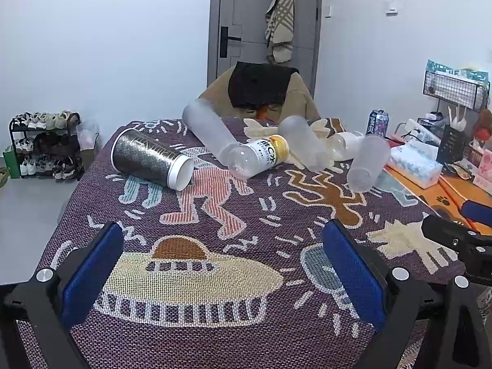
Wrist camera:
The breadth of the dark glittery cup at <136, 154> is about 0.07 m.
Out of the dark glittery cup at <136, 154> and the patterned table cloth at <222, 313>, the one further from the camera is the dark glittery cup.
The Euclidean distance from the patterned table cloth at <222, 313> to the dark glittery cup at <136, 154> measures 0.29 m.
